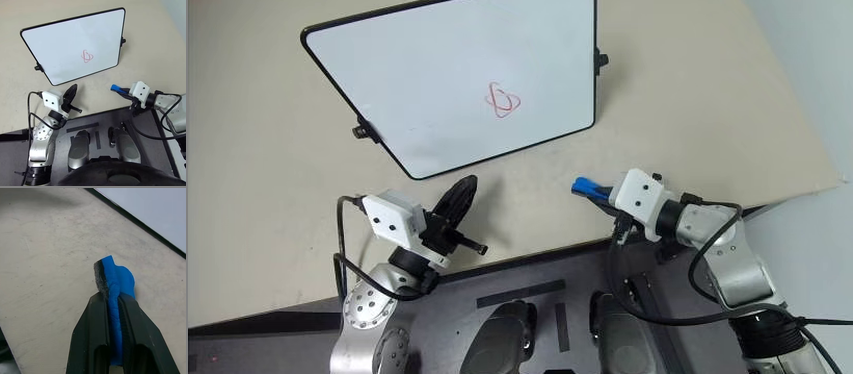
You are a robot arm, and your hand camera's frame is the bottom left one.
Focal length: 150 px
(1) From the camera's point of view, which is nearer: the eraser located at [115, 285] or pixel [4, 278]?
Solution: The eraser located at [115, 285] sits closer.
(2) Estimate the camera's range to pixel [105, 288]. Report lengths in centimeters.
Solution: About 9.2 cm from the camera.
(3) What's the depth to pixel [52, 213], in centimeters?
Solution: It's about 17.7 cm away.
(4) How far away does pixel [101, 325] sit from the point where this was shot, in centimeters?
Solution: It's roughly 6.5 cm from the lens.
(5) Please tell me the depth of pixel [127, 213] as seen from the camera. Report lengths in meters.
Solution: That's 0.193 m.
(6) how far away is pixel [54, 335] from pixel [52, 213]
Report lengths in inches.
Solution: Best guess: 5.5 in.
